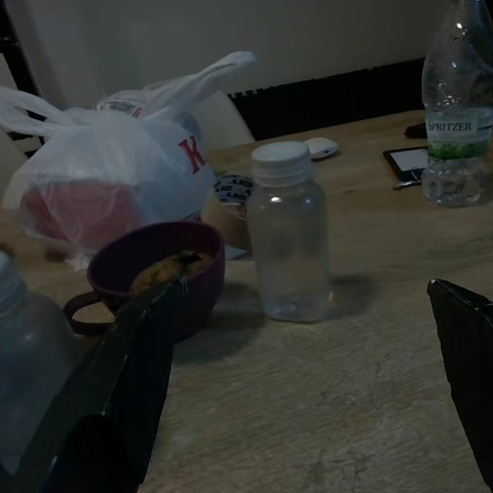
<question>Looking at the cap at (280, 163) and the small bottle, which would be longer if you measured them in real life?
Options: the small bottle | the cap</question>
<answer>the small bottle</answer>
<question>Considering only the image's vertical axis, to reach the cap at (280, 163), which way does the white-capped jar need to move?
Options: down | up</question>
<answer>up</answer>
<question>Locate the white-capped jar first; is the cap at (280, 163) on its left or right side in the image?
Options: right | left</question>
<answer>right</answer>
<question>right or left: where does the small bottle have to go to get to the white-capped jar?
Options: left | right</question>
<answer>left</answer>
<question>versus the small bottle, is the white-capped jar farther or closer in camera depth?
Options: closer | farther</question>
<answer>closer</answer>
